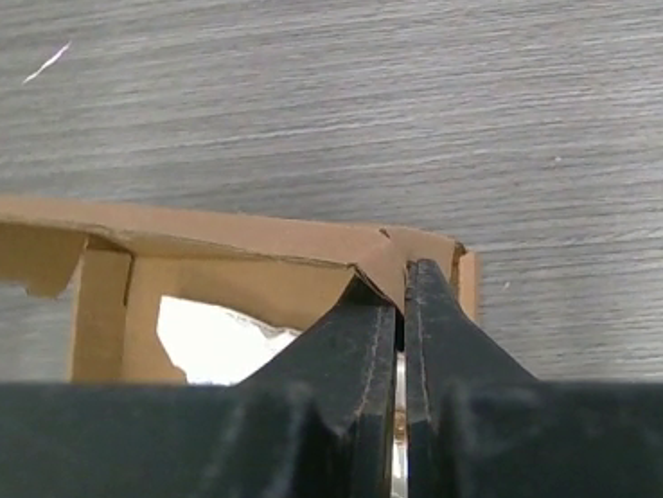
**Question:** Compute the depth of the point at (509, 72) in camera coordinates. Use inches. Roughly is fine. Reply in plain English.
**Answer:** From the viewpoint of this photo, the point at (509, 72) is 10 inches away.

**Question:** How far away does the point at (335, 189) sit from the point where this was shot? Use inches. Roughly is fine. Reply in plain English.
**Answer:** The depth at the point at (335, 189) is 10 inches.

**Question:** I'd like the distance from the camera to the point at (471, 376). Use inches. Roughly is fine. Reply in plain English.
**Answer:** The point at (471, 376) sits 3 inches from the camera.

